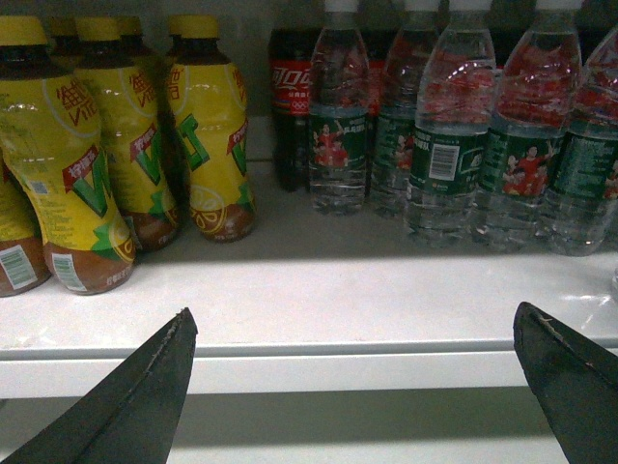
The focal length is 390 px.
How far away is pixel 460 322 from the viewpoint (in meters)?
0.301

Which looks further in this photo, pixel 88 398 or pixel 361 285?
pixel 361 285

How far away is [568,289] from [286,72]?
35.5 centimetres

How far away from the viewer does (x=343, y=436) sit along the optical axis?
47.0 cm

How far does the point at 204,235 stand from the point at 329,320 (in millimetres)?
170

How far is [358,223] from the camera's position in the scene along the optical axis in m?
0.440

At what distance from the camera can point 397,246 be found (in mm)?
398

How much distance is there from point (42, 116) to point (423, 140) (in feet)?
0.952

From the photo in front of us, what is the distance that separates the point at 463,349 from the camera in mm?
286

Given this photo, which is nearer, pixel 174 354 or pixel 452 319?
pixel 174 354

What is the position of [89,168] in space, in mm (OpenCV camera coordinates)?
(-168, -54, 281)

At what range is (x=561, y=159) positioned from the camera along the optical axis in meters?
0.347

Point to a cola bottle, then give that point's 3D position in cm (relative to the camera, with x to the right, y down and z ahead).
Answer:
(290,96), at (-3.3, -16.6, 44.0)

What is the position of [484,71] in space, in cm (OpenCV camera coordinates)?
(13.5, -14.0, 31.5)

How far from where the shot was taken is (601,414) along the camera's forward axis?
7.5cm

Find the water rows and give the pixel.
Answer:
(444, 126)

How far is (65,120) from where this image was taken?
25.8 cm

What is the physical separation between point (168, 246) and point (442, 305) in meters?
0.269

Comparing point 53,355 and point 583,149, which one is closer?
point 53,355
